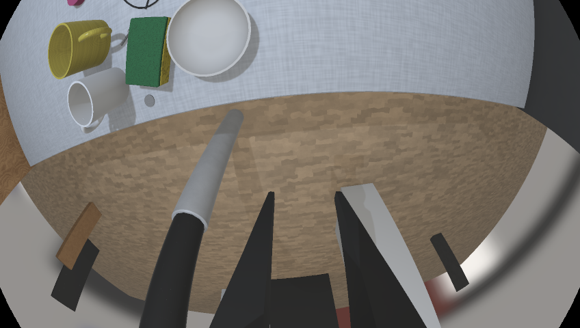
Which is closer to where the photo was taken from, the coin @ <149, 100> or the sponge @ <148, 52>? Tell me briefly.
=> The sponge, I think.
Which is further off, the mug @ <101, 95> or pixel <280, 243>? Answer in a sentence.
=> It's pixel <280, 243>.
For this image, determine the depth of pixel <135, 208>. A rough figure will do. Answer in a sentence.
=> Its depth is about 126 centimeters.
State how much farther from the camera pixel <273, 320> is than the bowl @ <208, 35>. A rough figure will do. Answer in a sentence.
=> Depth difference is 136 centimeters.
